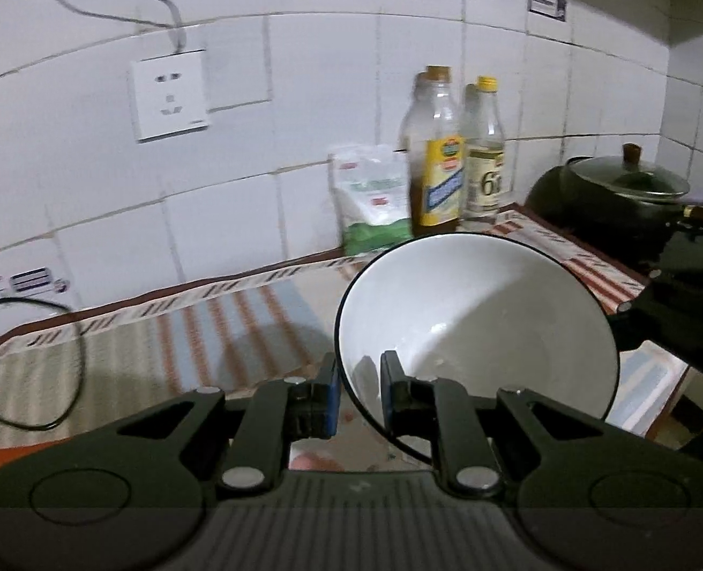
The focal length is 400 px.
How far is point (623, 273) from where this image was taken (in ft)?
1.701

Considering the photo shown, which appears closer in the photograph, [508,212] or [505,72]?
[505,72]

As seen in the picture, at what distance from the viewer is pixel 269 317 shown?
456 millimetres

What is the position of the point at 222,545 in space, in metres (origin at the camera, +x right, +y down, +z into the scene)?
(-0.018, 0.036, 0.044)

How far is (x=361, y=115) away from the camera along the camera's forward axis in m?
0.513

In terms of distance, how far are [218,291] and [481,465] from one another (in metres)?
0.478

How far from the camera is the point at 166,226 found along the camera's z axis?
0.465 m

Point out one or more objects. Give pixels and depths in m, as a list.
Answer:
- lidded wok (615,195): 0.542 m
- cloth-covered counter (149,334): 0.429 m

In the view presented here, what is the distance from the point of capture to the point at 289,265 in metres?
0.560

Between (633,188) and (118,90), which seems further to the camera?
(633,188)

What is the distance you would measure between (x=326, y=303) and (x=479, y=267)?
30.1 centimetres

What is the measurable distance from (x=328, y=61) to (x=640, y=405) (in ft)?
1.770

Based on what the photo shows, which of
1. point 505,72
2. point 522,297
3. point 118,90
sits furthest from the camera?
point 505,72

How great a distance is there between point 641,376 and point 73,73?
0.712 m

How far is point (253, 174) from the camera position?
48.7cm

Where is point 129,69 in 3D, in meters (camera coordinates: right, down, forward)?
(-0.249, -0.236, 0.346)

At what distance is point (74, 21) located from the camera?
28.2 centimetres

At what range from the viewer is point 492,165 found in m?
0.571
